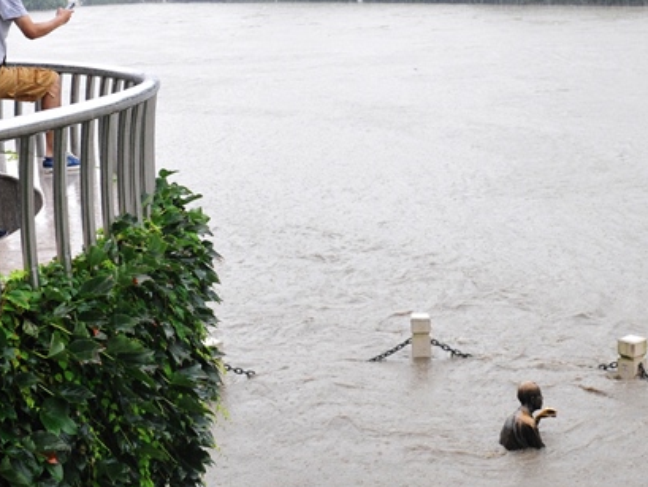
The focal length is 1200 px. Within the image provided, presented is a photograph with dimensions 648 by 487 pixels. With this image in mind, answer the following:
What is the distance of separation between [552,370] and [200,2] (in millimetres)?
64205

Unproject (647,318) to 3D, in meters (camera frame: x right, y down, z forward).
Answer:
(2.08, 0.48, 7.65)

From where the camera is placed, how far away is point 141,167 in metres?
4.16

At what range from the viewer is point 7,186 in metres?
5.59

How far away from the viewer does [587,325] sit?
7.55 m

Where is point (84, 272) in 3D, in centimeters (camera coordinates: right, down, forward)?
(-64, 8, 331)

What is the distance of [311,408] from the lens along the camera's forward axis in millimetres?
6512

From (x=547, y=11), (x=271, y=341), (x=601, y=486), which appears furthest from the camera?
(x=547, y=11)

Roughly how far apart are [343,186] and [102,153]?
8.63 metres

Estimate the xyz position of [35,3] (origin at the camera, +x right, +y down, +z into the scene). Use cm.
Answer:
(-1360, -1134, 5763)

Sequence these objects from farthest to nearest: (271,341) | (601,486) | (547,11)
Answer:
(547,11) → (271,341) → (601,486)

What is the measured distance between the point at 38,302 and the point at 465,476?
308 cm

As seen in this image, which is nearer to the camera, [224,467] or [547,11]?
[224,467]

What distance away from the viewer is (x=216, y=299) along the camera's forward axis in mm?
4277

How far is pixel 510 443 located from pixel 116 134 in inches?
113

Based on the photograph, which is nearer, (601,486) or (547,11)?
(601,486)

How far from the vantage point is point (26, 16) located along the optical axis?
4782 mm

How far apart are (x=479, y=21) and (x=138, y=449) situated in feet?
113

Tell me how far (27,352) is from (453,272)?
6156 mm

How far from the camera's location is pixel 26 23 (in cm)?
492

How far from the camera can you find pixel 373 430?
6.19m

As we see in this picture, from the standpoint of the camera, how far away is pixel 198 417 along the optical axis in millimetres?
3846

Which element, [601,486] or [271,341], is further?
[271,341]
